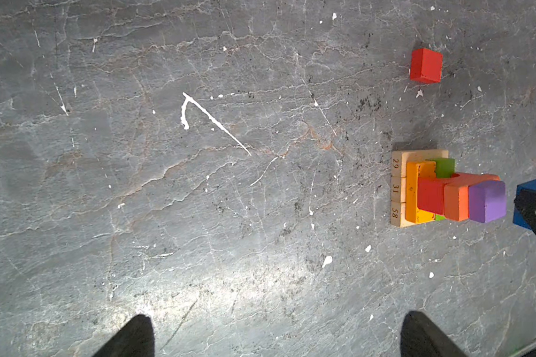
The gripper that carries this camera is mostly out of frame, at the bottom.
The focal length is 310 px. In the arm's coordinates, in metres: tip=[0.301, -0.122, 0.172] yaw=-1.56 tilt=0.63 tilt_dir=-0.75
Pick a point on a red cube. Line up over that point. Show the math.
Red cube: at (424, 58)
Going straight down, the gripper lands at: (179, 220)
Offset right in the picture ~ 0.246 m
Offset up in the picture ~ 0.138 m
Picture right, in the arm's axes = (cos(yaw), sin(yaw)) = (cos(-1.56), sin(-1.56)) = (0.011, -1.000)
Picture up, in the arm's axes = (-sin(yaw), cos(yaw)) = (1.000, 0.011)
Move = offset right * picture right + offset up * picture up = 0.246 * (0.011, -1.000) + 0.138 * (1.000, 0.011) = (0.141, -0.244) m
New position = tip + move = (0.301, -0.122) + (0.141, -0.244) = (0.442, -0.366) m
Length of the move = sqrt(0.141**2 + (-0.244)**2) = 0.282 m
Lined up already (within 0.02 m)? 0.282 >= 0.02, so no
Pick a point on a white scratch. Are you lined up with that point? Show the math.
White scratch: at (190, 99)
Going straight down, the gripper lands at: (179, 220)
Offset right in the picture ~ 0.009 m
Offset up in the picture ~ 0.086 m
Picture right, in the arm's axes = (cos(yaw), sin(yaw)) = (cos(-1.56), sin(-1.56)) = (0.011, -1.000)
Picture up, in the arm's axes = (-sin(yaw), cos(yaw)) = (1.000, 0.011)
Move = offset right * picture right + offset up * picture up = 0.009 * (0.011, -1.000) + 0.086 * (1.000, 0.011) = (0.086, -0.008) m
New position = tip + move = (0.301, -0.122) + (0.086, -0.008) = (0.387, -0.130) m
Length of the move = sqrt(0.086**2 + (-0.008)**2) = 0.086 m
Lined up (within 0.02 m)? 0.086 >= 0.02, so no
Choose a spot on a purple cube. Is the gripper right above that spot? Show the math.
Purple cube: at (487, 207)
Going straight down, the gripper lands at: (179, 220)
Offset right in the picture ~ 0.240 m
Offset up in the picture ~ 0.004 m
Picture right, in the arm's axes = (cos(yaw), sin(yaw)) = (cos(-1.56), sin(-1.56)) = (0.011, -1.000)
Picture up, in the arm's axes = (-sin(yaw), cos(yaw)) = (1.000, 0.011)
Move = offset right * picture right + offset up * picture up = 0.240 * (0.011, -1.000) + 0.004 * (1.000, 0.011) = (0.007, -0.240) m
New position = tip + move = (0.301, -0.122) + (0.007, -0.240) = (0.308, -0.362) m
Length of the move = sqrt(0.007**2 + (-0.240)**2) = 0.240 m
Lined up (within 0.02 m)? 0.240 >= 0.02, so no
